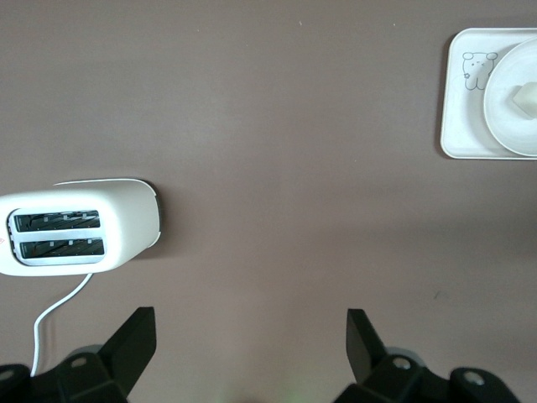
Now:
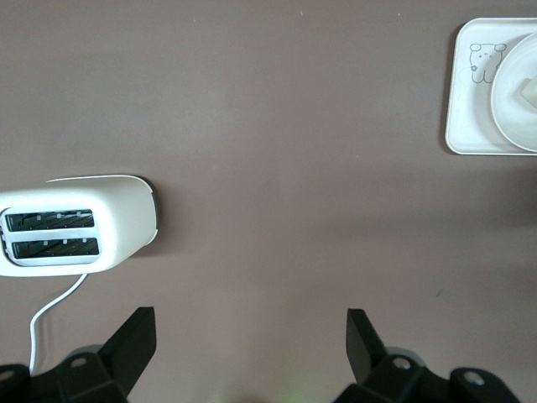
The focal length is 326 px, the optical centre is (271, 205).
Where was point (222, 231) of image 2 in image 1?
[224, 233]
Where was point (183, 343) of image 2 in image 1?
[184, 345]
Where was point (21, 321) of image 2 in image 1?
[25, 321]
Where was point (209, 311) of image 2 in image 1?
[210, 312]
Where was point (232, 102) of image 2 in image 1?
[233, 108]
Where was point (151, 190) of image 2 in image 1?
[155, 193]
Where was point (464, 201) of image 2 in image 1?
[460, 204]
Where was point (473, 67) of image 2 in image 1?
[466, 75]
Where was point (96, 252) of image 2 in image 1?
[101, 252]
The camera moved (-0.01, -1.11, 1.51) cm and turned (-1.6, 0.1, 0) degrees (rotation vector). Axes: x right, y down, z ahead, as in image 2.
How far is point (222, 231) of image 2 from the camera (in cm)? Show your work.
Match in image 1: (224, 233)
Lens distortion: small
Corrected for the turn = (224, 233) rotated by (1.6, -0.1, 0) degrees = (224, 224)
Parallax in y = 224 - 231 = -7 px, too small to triangulate
Depth by eye: about 61.5 cm
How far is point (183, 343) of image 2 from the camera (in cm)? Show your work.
Match in image 1: (184, 345)
Lens distortion: small
Corrected for the turn = (184, 345) rotated by (1.6, -0.1, 0) degrees = (184, 334)
Parallax in y = 334 - 343 = -9 px, too small to triangulate
Depth by eye: about 66.1 cm
